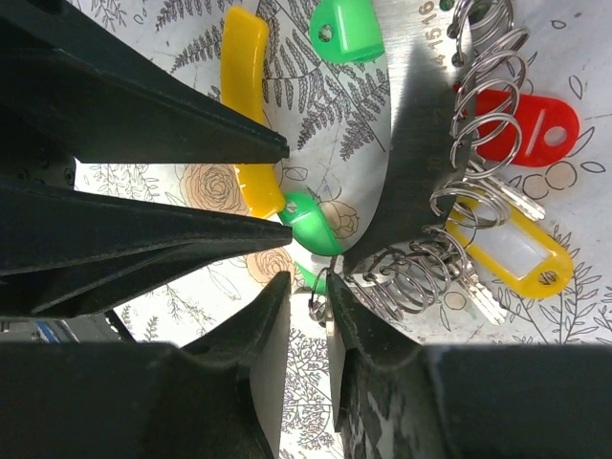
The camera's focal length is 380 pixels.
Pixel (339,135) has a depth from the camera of 14 cm.
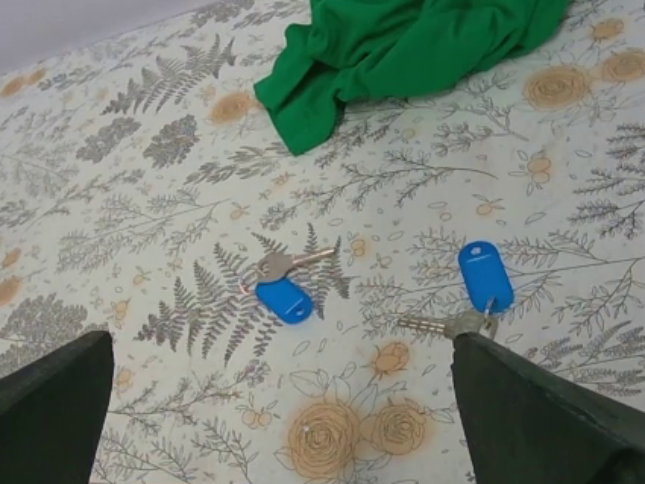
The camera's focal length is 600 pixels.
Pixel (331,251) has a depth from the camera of 38 cm.
